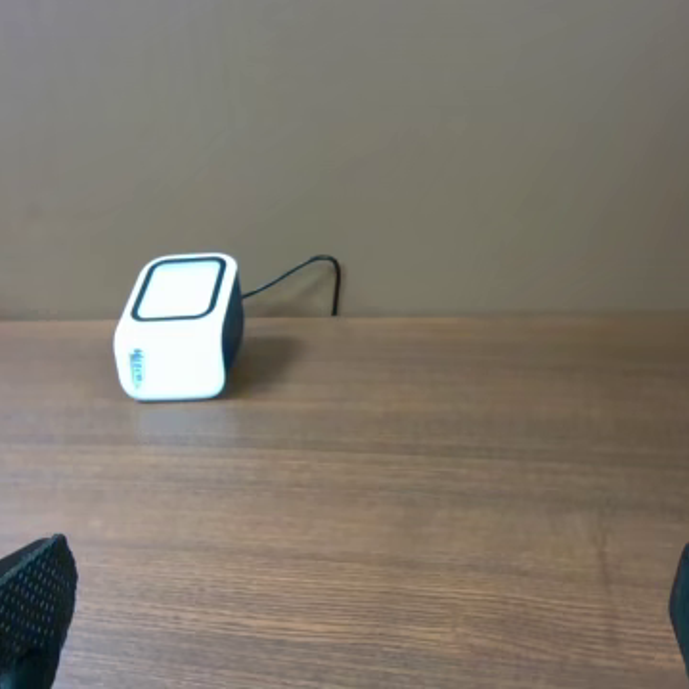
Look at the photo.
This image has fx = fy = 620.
<question>Give the lateral move that would center the gripper on the white barcode scanner.
[1] 15.5 centimetres left
[2] 15.5 centimetres right</question>
<answer>1</answer>
<question>how far is the white barcode scanner in front of gripper along the direction its pointing
[1] 38.2 centimetres
[2] 25.2 centimetres</question>
<answer>1</answer>
